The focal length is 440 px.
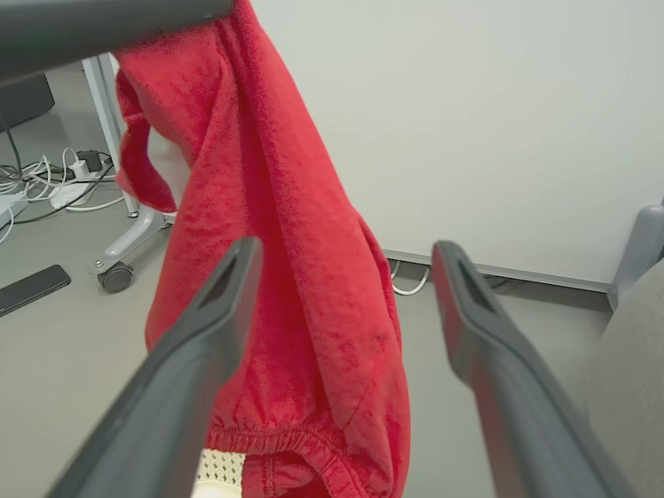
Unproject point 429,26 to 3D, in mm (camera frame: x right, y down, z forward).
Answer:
(137, -316, 590)

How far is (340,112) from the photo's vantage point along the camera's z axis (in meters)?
0.71

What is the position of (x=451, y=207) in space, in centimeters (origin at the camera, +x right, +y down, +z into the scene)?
(20.7, -7.3, 74.1)

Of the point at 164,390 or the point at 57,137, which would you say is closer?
the point at 164,390

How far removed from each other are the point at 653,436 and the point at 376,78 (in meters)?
0.56

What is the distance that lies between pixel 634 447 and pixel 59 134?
77.26 inches

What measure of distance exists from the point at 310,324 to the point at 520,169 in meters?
0.61

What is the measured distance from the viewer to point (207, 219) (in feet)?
0.48

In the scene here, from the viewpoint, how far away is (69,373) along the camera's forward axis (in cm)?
73.0

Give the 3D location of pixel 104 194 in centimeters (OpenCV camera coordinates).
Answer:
(-64.7, -15.5, 124.2)

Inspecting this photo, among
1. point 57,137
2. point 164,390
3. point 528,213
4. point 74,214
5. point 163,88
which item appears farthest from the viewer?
point 57,137

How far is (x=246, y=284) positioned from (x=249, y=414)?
10.2 cm

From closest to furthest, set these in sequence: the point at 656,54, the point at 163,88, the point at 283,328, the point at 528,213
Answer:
the point at 163,88 → the point at 283,328 → the point at 656,54 → the point at 528,213

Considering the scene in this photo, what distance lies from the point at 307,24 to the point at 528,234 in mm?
498

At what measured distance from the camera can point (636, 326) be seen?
40.7cm

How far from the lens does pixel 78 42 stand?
0.11 metres

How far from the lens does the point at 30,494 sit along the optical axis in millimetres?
569

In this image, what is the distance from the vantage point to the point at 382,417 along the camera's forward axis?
0.568 ft

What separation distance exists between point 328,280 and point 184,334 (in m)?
0.08

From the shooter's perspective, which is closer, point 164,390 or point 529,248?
point 164,390

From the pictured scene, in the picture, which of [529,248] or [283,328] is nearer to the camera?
[283,328]

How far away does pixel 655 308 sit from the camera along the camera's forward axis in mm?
388

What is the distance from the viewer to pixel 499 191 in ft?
2.28
